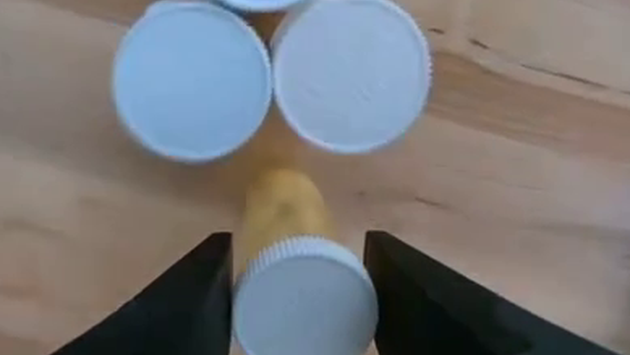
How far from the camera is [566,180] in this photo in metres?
0.174

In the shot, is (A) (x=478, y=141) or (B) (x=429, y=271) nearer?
(B) (x=429, y=271)

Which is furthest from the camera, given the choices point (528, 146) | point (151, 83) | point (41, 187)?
point (528, 146)

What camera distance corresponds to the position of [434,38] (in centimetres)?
15.4

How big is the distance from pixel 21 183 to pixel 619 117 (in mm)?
182

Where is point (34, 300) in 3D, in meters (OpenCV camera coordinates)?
(-0.088, 0.039, 0.157)

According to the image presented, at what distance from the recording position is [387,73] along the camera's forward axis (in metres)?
0.088

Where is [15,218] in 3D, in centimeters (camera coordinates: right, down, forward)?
(-9.0, 1.2, 14.9)

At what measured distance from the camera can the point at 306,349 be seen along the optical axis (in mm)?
93

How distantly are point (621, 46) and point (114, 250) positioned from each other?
164 millimetres

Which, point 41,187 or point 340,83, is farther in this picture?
point 41,187

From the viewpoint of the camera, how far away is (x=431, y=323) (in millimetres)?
77

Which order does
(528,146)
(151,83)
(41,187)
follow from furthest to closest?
(528,146)
(41,187)
(151,83)

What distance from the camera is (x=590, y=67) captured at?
16.5cm

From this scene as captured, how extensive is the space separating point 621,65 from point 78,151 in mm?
163

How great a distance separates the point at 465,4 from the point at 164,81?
4.03 inches

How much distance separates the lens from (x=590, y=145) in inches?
6.78

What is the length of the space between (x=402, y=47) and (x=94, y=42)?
9.3 cm

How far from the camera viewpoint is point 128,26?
0.139m

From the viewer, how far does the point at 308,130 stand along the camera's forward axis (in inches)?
3.51

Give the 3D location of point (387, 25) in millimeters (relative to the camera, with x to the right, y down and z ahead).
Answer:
(12, -25, 86)

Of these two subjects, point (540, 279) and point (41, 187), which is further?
point (540, 279)
